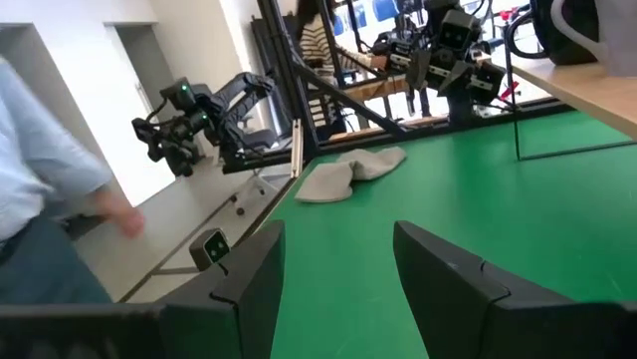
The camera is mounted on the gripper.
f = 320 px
I can touch the handle at x=593, y=46 with my fingertips by moving 23.1 cm right, 6.7 cm up and 20.9 cm forward.
